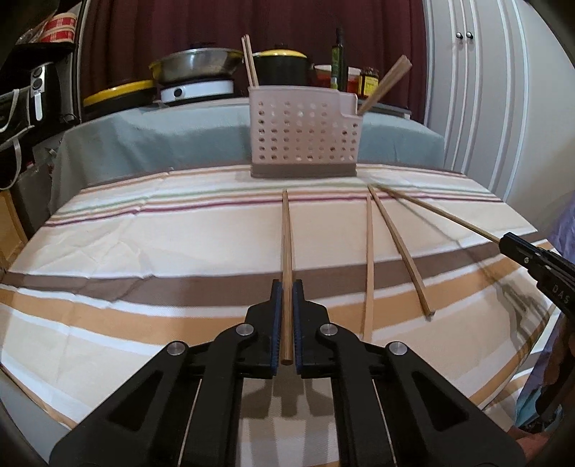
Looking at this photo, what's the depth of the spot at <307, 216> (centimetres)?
That's 25.2 centimetres.
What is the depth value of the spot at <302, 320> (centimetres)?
Approximately 8.1 centimetres.
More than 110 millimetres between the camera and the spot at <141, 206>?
yes
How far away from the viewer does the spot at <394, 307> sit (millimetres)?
I'd estimate 146 millimetres.
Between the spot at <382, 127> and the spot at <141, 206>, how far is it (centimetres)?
Best guess: 60.1 centimetres.
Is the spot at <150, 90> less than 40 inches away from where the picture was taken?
yes
